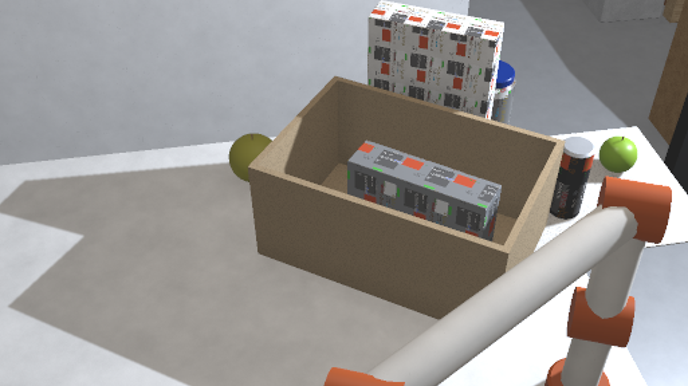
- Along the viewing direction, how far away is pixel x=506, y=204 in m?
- 1.26 m
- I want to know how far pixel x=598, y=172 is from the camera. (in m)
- 1.36 m
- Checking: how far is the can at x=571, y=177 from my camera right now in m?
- 1.21 m
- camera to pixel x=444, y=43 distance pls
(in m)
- 1.17 m
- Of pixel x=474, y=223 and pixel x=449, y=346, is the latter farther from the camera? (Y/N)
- N
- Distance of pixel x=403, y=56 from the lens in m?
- 1.21 m
